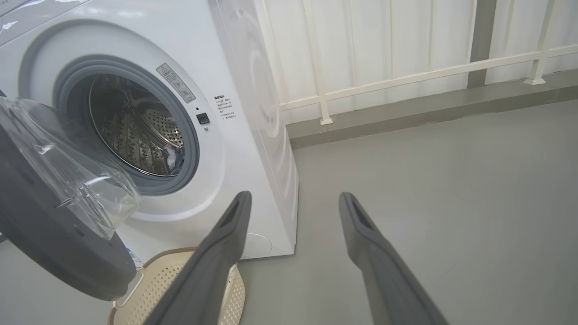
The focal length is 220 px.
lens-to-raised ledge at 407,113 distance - 120.3 centimeters
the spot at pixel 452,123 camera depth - 113.4 centimeters
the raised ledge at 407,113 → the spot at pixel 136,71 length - 123.7 centimeters
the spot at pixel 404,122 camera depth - 119.5 centimeters
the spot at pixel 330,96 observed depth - 129.1 centimeters
